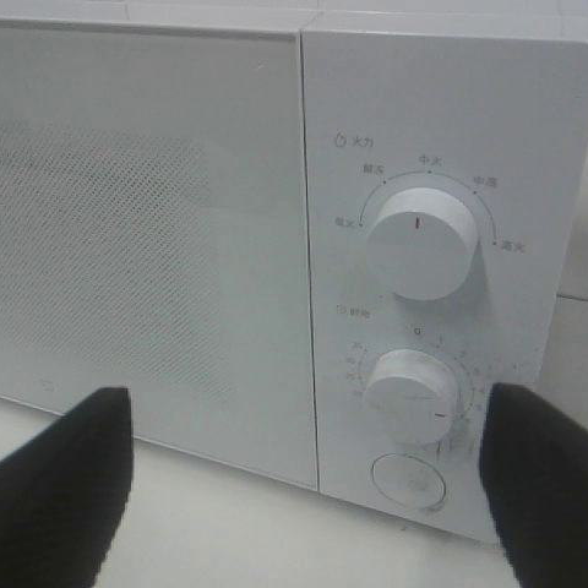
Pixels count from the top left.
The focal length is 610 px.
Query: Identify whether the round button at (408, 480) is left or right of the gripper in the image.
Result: I'm going with right.
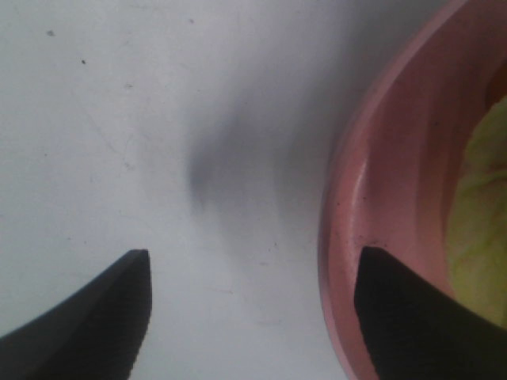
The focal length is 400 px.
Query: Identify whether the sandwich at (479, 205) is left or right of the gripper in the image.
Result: I'm going with right.
